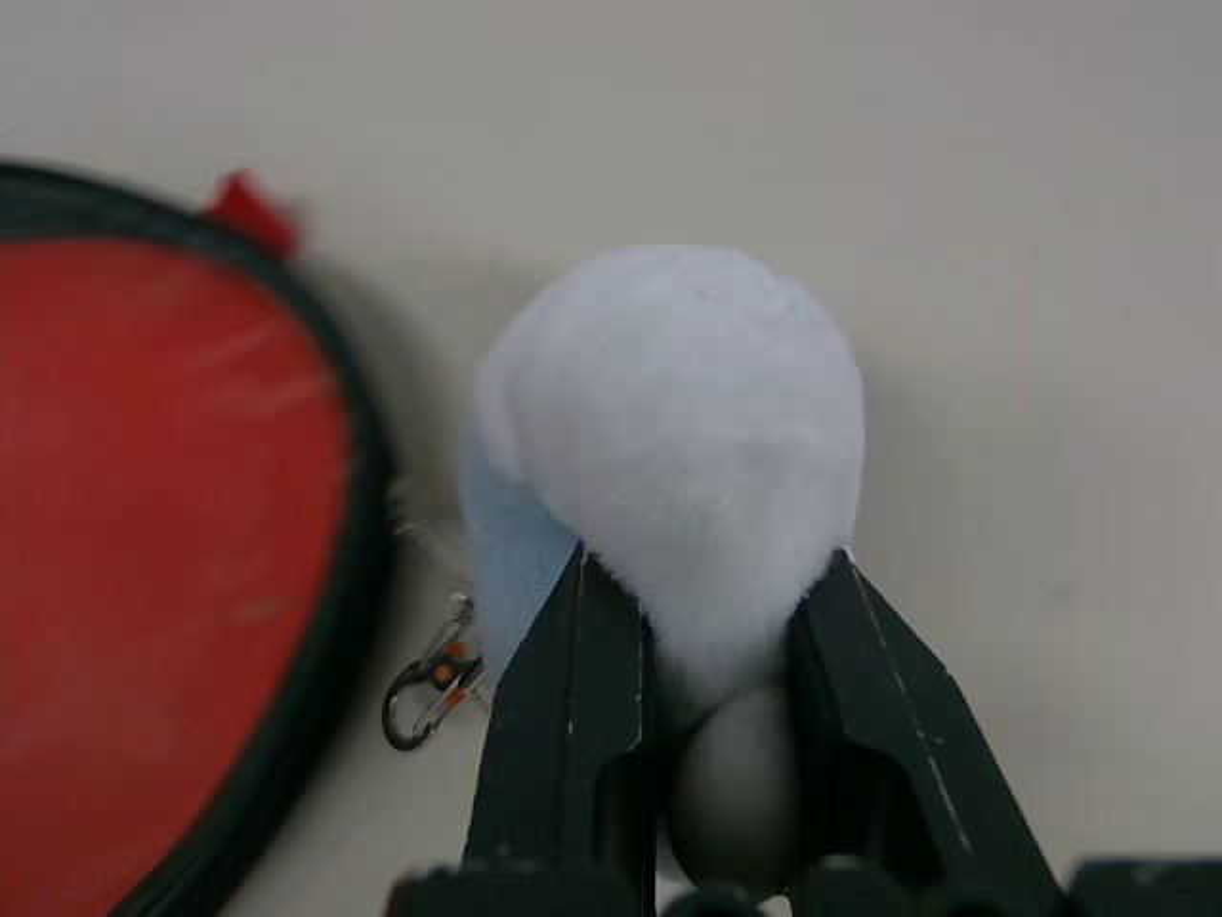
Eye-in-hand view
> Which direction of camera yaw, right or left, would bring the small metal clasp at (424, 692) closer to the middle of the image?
left
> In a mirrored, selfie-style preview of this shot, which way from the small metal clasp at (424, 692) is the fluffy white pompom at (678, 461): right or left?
left
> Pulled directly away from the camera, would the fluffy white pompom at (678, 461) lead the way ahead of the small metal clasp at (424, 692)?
no
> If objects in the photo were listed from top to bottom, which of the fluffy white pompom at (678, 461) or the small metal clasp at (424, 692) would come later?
the small metal clasp
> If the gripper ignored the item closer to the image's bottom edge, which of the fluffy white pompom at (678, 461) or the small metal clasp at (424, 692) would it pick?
the fluffy white pompom
